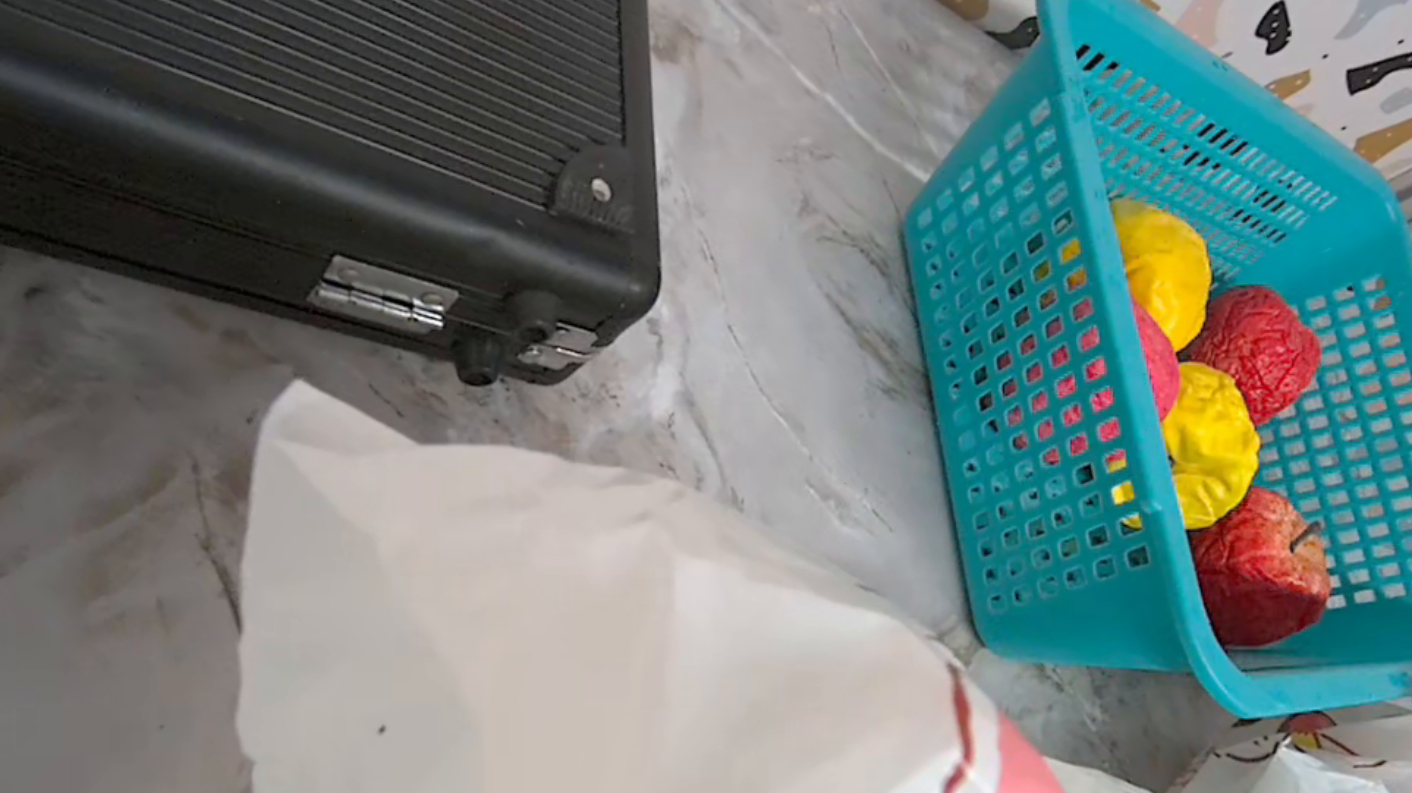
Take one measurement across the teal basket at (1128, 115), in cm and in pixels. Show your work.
Real span ~ 25.8 cm
Opposite edges: (1134, 2), (1264, 715)
Span in pixels = sqrt((1264 - 1134)**2 + (715 - 2)**2) = 725 px
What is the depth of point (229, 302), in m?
0.254
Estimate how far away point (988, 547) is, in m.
0.388
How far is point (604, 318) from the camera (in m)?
0.265
